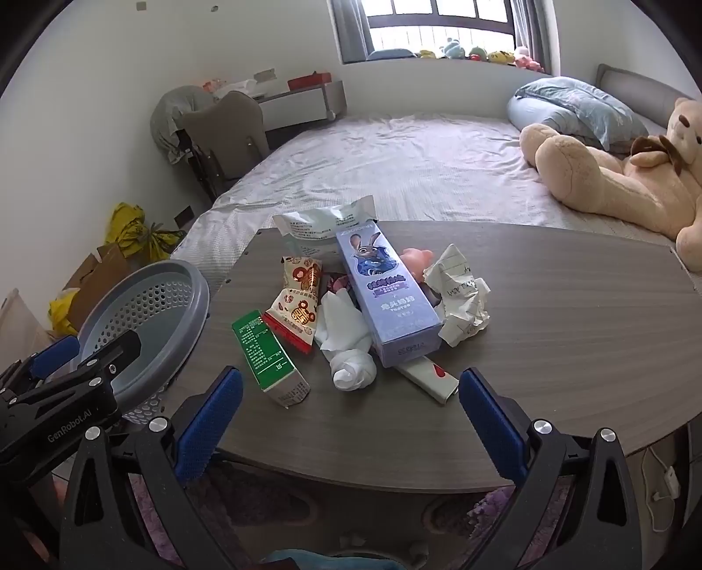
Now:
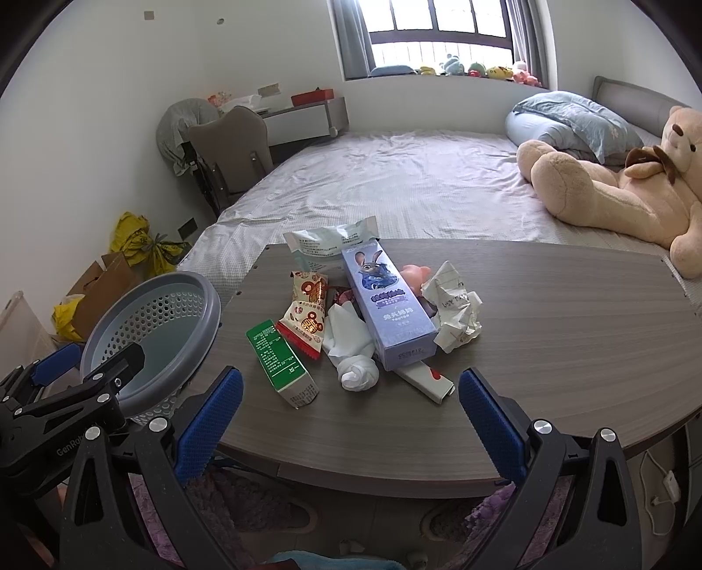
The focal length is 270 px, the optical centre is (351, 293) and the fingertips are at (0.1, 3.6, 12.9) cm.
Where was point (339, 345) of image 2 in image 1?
[332, 338]
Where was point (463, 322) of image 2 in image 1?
[471, 312]
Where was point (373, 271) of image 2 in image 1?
[369, 255]
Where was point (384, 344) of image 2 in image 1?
[381, 339]
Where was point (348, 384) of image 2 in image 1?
[340, 385]
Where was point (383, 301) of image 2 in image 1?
[381, 289]
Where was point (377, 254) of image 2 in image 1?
[374, 236]
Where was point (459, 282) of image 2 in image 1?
[465, 268]
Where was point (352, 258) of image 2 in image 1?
[346, 241]
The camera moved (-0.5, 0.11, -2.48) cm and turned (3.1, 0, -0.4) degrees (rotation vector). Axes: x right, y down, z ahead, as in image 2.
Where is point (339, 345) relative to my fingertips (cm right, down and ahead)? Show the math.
In image 1: (332, 338)
Lens distortion: small
Without the rotation = (332, 338) rotated by (-3.1, 0, 0.4) degrees = (331, 353)
Shift in x = 331 − 339 = -8 px, too small to triangulate
Estimated depth ≈ 24.1 cm
Right of the camera = (x − centre x) × depth / focal length = (339 − 351) × 24.1 / 270 = -1.1 cm
Down from the camera = (y − centre y) × depth / focal length = (345 − 293) × 24.1 / 270 = 4.6 cm
From the fingertips = (right, down, depth) − fingertips = (-1.1, 4.6, 24.1) − (0.1, 3.6, 12.9) = (-1.2, 1.0, 11.2) cm
Between the fingers? no
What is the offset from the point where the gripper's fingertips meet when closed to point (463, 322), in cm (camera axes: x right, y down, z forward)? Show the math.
In image 1: (471, 312)
Lens distortion: small
Without the rotation = (471, 312) rotated by (-3.1, 0, 0.4) degrees = (471, 328)
Shift in x = 471 − 463 = 8 px, too small to triangulate
Estimated depth ≈ 20.5 cm
Right of the camera ≈ 9.1 cm
Down from the camera ≈ 2.3 cm
From the fingertips = (right, down, depth) − fingertips = (9.1, 2.3, 20.5) − (0.1, 3.6, 12.9) = (9.0, -1.3, 7.6) cm
Between the fingers? no
